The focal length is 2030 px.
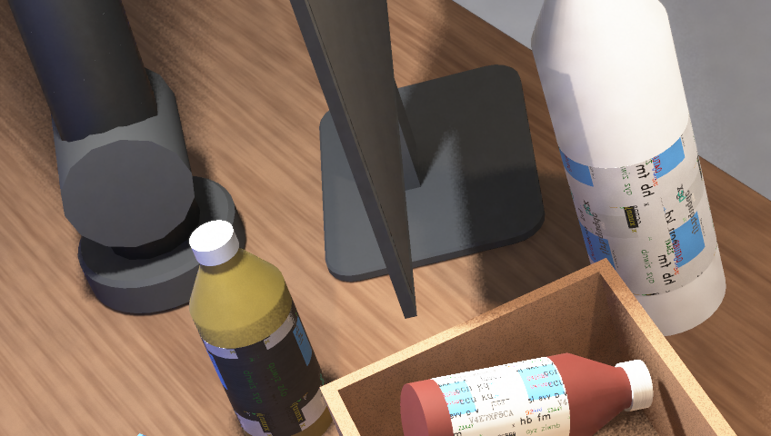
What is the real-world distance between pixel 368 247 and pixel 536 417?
369 millimetres

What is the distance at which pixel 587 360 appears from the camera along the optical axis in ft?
4.02

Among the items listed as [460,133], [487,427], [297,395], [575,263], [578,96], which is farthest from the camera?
[460,133]

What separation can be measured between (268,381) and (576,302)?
22.1 centimetres

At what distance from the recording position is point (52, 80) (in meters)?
1.46

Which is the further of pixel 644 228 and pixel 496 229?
pixel 496 229

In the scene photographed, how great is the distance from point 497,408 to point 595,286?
5.52 inches

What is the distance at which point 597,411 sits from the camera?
3.966 ft

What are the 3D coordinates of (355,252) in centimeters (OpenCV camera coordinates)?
(-2.2, 2.6, 153.7)

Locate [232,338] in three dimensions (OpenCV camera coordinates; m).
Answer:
(-0.101, 0.079, 1.340)

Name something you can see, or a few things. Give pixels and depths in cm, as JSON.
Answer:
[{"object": "bottle", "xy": [526, 399], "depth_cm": 119.5}]

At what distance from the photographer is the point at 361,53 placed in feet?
4.34

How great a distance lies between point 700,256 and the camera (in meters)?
1.37

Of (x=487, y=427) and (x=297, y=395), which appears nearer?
(x=487, y=427)

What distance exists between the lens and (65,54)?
1436mm

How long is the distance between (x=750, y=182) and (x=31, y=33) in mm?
1651

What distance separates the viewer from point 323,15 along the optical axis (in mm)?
1187

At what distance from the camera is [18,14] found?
142.6 centimetres
